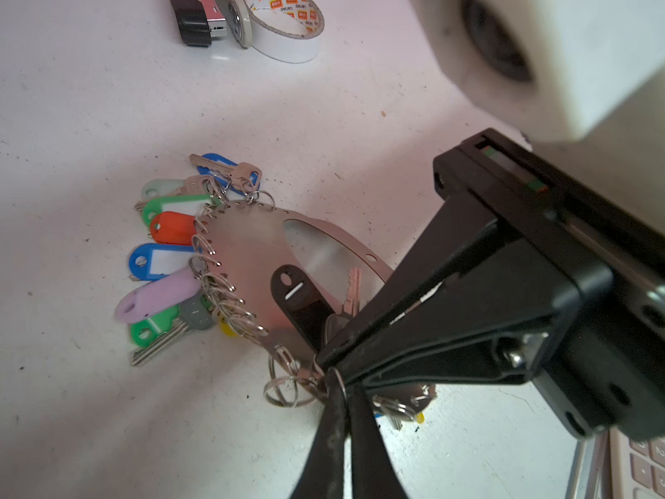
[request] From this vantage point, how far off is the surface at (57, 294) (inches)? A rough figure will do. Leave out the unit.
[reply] 7
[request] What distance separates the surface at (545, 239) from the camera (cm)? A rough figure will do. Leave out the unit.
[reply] 7
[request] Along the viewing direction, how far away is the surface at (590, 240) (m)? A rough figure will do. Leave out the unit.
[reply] 0.07
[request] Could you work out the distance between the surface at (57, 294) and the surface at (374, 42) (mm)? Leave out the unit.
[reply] 400
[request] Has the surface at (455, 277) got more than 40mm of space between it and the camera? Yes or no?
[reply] yes
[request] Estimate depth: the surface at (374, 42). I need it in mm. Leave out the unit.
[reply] 362
